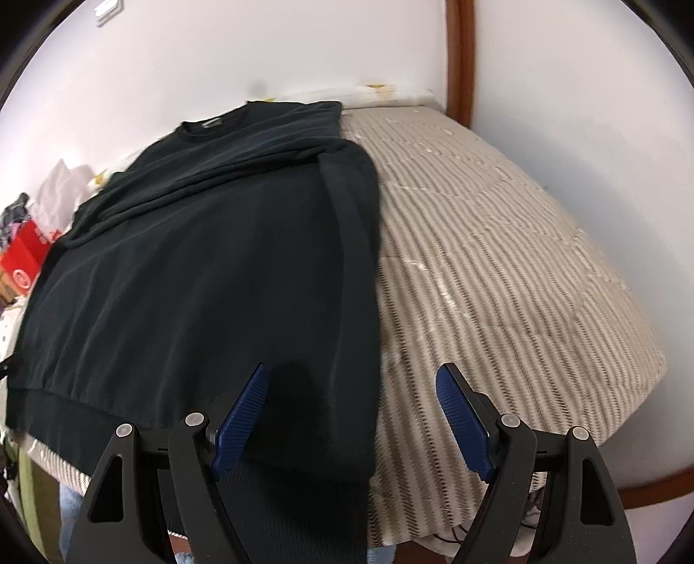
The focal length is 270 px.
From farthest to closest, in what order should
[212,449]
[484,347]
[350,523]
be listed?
[484,347], [350,523], [212,449]

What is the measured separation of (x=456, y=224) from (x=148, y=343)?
252 millimetres

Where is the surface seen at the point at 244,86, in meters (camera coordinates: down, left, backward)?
(-0.452, 0.230, -0.423)

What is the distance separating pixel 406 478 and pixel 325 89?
2.096 ft

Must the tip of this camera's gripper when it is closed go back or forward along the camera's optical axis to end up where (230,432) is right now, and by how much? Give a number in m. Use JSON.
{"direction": "back", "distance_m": 0.059}

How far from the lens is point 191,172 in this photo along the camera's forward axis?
0.28m

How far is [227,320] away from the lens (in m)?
0.15

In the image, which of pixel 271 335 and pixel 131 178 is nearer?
pixel 271 335

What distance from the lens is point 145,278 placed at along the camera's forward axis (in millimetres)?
169

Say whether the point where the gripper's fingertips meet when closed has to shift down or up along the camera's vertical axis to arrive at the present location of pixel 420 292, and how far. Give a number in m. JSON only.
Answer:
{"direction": "up", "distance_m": 0.038}

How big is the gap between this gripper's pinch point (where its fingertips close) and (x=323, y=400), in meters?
0.02

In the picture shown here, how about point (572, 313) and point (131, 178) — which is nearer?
point (572, 313)

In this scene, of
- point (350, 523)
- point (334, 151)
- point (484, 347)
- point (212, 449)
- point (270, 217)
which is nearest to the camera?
point (212, 449)

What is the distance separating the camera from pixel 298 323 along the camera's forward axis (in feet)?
0.48

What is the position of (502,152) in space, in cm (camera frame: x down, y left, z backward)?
(-28.8, -30.7, -42.9)

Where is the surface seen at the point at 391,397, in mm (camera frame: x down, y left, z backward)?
(52, -21, -128)

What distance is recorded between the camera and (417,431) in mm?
115

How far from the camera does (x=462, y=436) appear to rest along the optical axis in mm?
78

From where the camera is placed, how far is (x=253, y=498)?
9.1 centimetres

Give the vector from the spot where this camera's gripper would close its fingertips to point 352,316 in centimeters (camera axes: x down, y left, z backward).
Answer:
(-2.5, 0.0, -1.3)

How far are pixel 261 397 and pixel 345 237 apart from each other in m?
0.11

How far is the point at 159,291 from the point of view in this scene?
0.540 feet

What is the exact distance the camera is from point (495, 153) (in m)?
0.32

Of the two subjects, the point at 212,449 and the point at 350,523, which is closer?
the point at 212,449

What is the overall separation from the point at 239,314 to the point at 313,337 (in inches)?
1.93

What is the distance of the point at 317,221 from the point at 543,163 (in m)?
0.41

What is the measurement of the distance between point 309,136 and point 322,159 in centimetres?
6.5
